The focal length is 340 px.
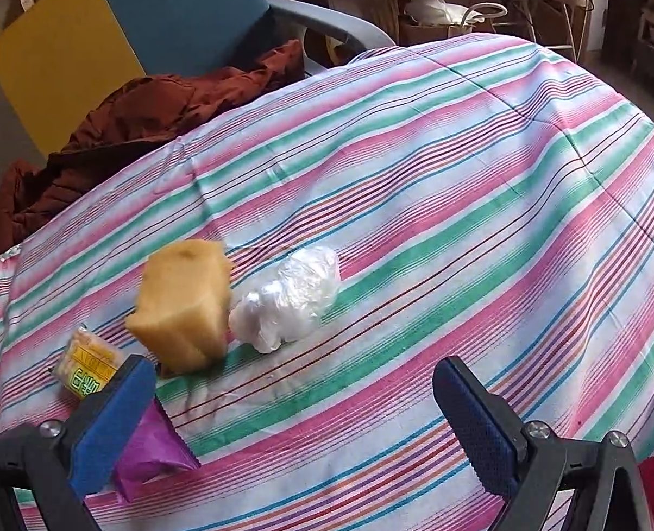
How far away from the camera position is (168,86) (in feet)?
1.394

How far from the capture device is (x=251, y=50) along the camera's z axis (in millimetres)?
747

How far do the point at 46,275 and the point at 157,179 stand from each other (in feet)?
0.583

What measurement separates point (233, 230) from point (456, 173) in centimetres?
19.1

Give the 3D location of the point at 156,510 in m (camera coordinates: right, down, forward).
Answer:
(-0.105, 0.161, 0.151)

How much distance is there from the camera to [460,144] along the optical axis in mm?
274

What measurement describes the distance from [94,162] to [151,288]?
1.190 ft

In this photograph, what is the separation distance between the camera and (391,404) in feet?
0.576

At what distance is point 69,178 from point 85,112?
0.427 m

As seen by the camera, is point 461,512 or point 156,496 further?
point 156,496

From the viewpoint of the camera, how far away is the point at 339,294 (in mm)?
221

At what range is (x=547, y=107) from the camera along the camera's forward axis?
0.271 m

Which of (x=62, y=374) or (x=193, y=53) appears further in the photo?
(x=193, y=53)

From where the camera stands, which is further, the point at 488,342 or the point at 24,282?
the point at 24,282

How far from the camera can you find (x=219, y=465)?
0.555 feet

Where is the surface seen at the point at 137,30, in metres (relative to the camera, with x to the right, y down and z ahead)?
(-0.457, -0.596, 0.582)

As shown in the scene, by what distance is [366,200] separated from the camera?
10.13 inches

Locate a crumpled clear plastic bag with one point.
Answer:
[289, 300]
